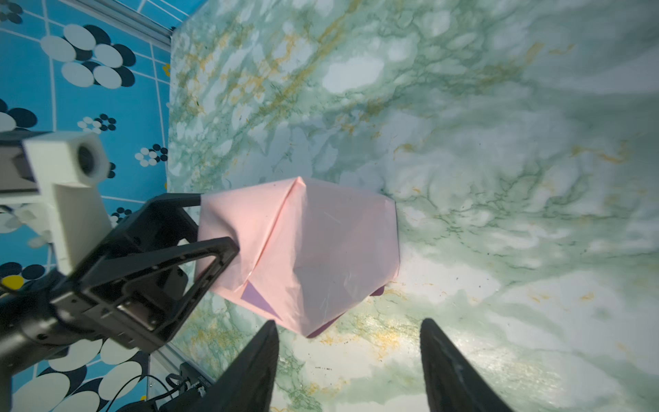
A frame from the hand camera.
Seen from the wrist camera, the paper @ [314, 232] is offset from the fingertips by 0.020 m left.
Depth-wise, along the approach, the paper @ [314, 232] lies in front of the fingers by 0.061 m.
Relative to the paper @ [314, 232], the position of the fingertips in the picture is lower.
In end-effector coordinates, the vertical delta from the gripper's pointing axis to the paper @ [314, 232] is 0.004 m up.
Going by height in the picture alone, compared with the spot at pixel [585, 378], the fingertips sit higher.
